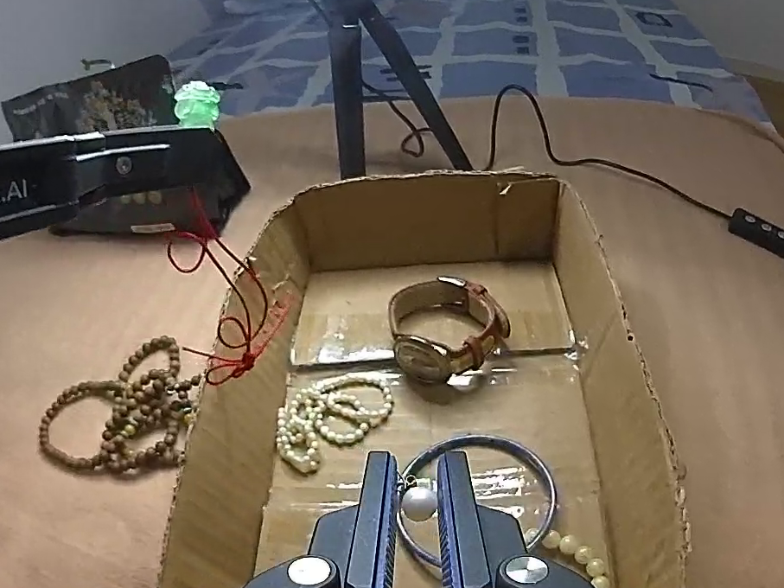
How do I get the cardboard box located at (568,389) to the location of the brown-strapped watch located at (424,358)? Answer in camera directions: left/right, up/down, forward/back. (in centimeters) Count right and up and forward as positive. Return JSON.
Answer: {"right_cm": -7.3, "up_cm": 1.6, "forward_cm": 0.0}
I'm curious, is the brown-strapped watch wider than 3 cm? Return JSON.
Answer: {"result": true}
